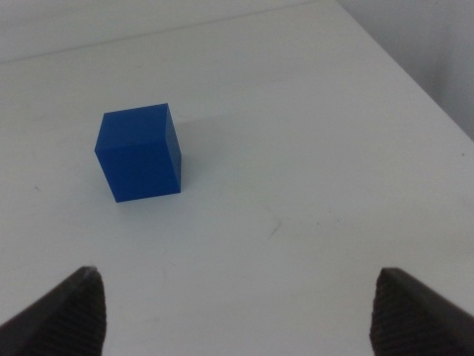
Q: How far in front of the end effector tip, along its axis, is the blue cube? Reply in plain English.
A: Approx. 201 mm.
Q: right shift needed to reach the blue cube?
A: No
